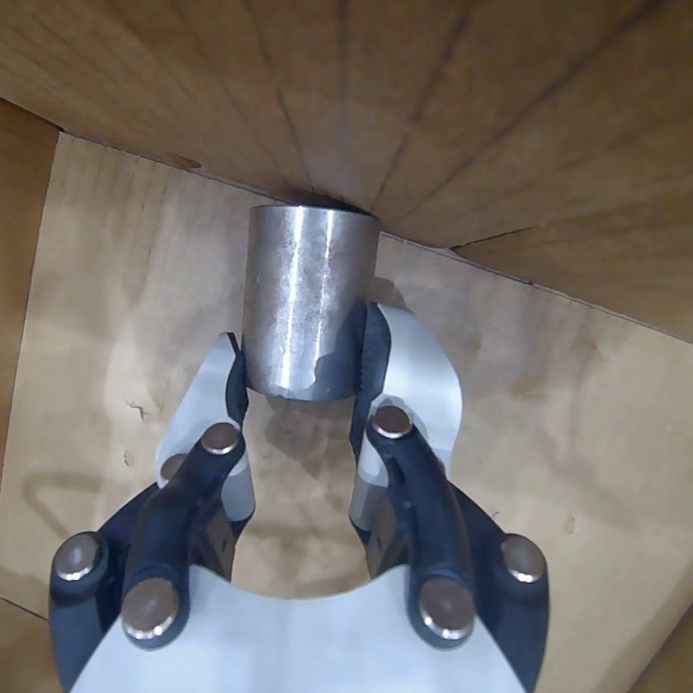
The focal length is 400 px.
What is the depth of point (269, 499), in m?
0.156
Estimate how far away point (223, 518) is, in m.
0.081
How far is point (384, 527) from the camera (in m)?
0.079
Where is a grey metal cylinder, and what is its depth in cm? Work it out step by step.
Pixel: (309, 261)
Endpoints: (300, 400), (315, 207)
Apparent span = √((315 − 300)² + (400 − 207)²) = 194 px
Physical span ≈ 5.4 cm
Distance = focal length × physical span / apparent span = 400 × 5.4 / 194 = 11.1 cm
